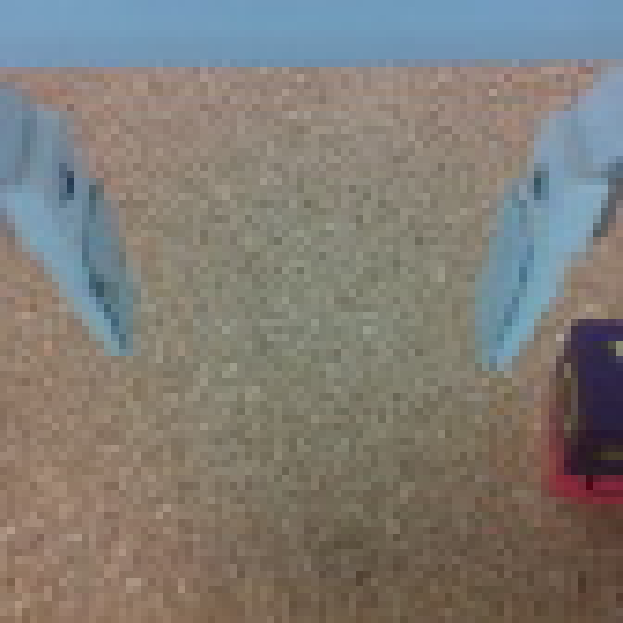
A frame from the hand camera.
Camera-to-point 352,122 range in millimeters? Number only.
386

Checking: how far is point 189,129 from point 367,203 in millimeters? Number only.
102

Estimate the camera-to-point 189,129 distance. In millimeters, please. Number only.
391

